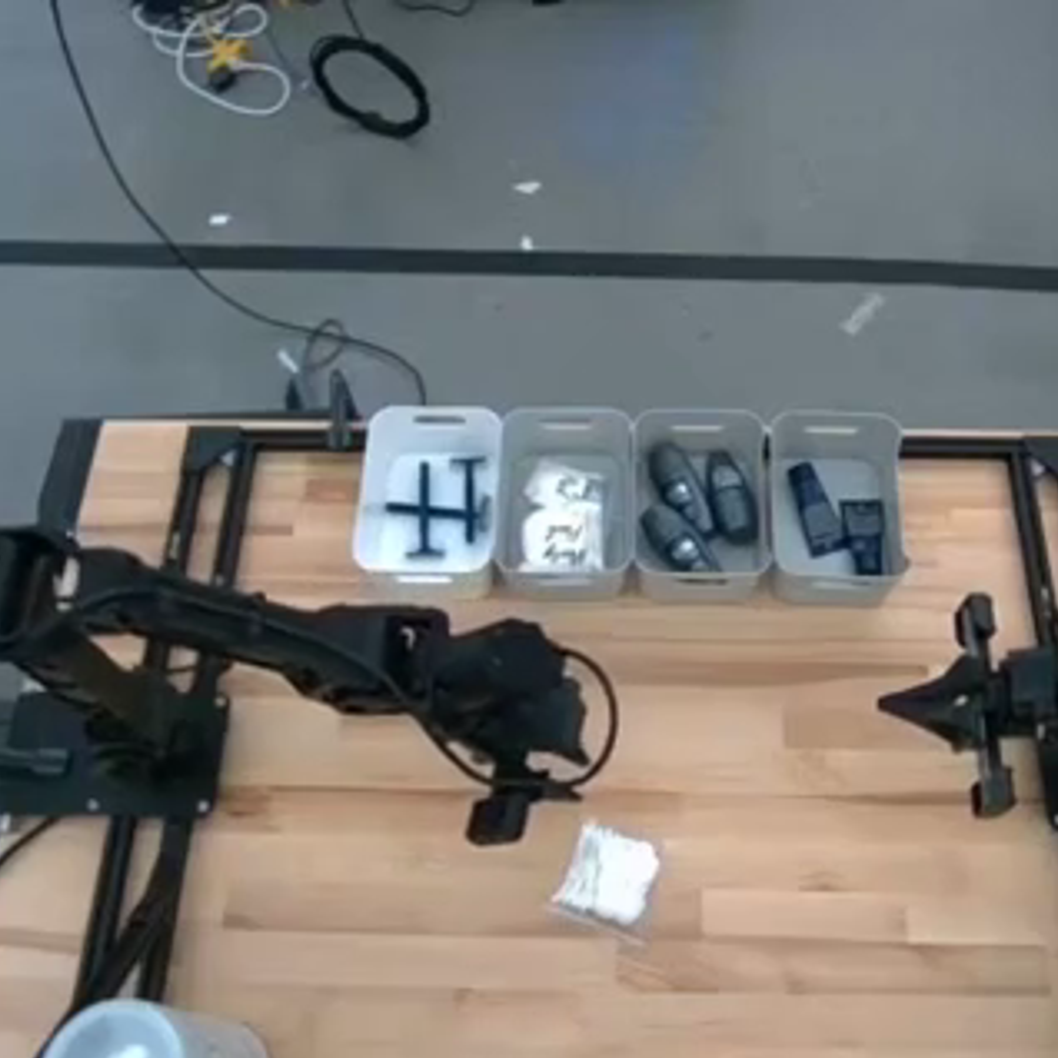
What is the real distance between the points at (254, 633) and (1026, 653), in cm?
57.1
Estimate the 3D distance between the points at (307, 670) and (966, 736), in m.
0.514
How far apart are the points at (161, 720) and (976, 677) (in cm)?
69.3
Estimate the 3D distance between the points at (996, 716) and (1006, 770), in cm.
6.6
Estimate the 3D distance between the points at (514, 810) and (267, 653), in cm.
23.3
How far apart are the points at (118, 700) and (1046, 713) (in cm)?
73.3
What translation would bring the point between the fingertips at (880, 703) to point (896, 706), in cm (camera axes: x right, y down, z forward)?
1.1, 0.2, -0.9
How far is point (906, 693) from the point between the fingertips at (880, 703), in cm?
2.3
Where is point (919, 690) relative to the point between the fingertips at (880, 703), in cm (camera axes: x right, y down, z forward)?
3.1, -1.2, -0.8
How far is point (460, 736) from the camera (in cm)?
84.9
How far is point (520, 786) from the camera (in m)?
0.861
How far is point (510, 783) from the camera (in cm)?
88.0
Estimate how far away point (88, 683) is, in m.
0.812
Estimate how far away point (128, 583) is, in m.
0.684
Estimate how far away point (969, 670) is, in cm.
87.2
